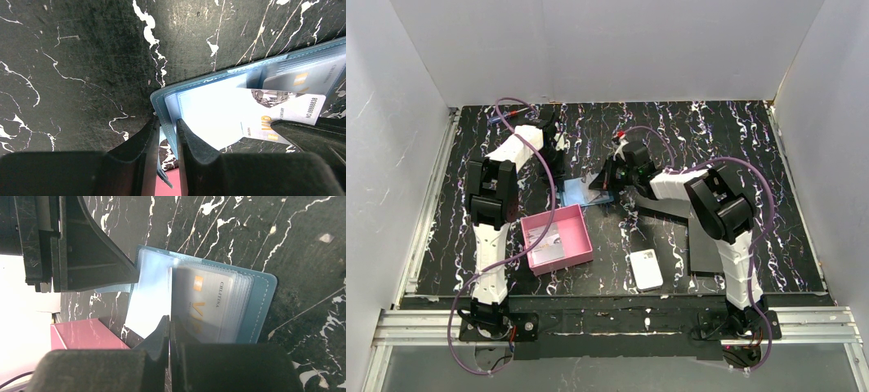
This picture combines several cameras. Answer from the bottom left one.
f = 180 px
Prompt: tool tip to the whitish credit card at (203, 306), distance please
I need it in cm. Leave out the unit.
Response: 3.5

